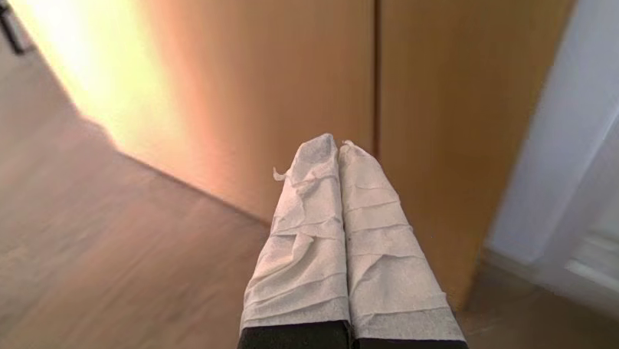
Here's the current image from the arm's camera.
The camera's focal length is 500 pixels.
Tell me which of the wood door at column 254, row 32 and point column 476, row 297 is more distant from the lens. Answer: Point column 476, row 297.
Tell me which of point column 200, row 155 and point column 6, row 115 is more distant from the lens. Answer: Point column 6, row 115.
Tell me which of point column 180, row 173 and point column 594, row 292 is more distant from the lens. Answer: Point column 180, row 173.
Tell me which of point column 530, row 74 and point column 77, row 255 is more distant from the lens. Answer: Point column 77, row 255.
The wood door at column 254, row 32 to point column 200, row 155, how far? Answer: ~15.7 in.
